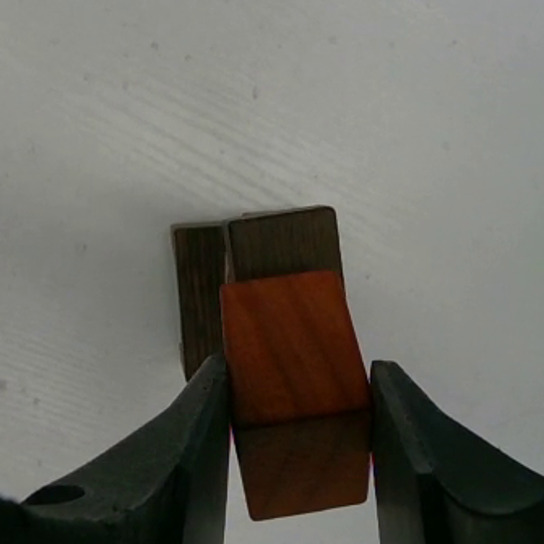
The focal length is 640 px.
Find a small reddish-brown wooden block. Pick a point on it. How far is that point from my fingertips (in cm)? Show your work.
Where the fingertips would meet: at (307, 358), depth ≈ 14.9 cm
Small reddish-brown wooden block: at (291, 343), depth ≈ 13.6 cm
Ahead = object depth − fingertip depth = 13.6 − 14.9 = -1.3 cm
Right of the fingertips ≈ -0.3 cm
Down from the fingertips ≈ -0.5 cm
Straight-line distance = √(ahead² + right² + down²) = √((-1.3)² + (-0.3)² + (-0.5)²) = 1.4 cm
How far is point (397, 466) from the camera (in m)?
0.10
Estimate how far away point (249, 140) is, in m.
0.27
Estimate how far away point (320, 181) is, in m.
0.28
